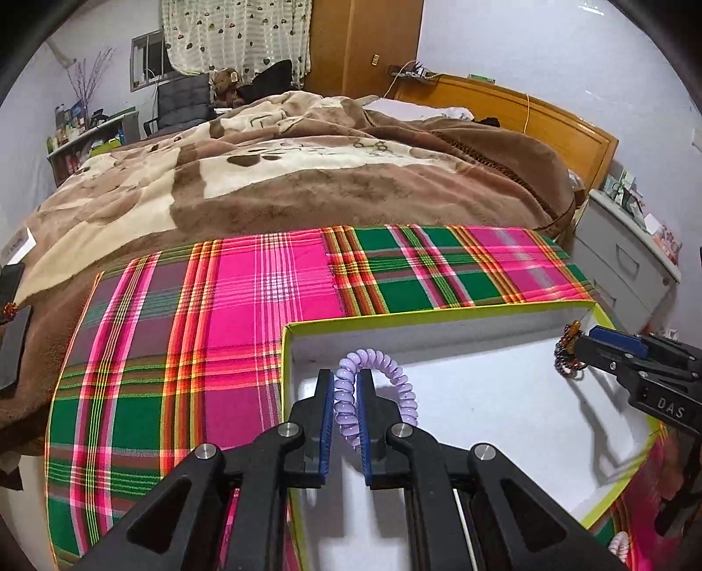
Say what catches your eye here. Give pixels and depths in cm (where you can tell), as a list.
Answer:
- lilac spiral hair tie (377, 390)
- pink spiral tie (619, 543)
- bracelet (568, 351)
- brown blanket (306, 175): 47.7 cm

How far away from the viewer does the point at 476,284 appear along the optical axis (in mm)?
222

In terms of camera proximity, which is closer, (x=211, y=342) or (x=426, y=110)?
(x=211, y=342)

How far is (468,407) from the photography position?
0.14m

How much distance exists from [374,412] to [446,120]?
106.7cm

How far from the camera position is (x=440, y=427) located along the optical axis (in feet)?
0.44

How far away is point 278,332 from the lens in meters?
0.17

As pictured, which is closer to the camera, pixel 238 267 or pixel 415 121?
pixel 238 267

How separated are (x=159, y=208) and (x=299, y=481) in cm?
51.3

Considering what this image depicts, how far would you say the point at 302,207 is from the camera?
0.41m

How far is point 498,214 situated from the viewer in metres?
0.48

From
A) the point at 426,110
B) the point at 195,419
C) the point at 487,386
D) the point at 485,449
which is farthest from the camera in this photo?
the point at 426,110

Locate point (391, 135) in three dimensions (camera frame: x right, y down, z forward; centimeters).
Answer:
(15.6, -61.9, 82.0)

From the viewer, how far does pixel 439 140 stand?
2.386 ft

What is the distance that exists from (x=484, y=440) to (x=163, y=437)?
0.18 meters

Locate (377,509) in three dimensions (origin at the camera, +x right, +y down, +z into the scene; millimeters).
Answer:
(14, 97, 102)

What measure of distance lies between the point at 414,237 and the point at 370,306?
0.363 feet

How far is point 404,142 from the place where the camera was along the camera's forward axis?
0.80 metres
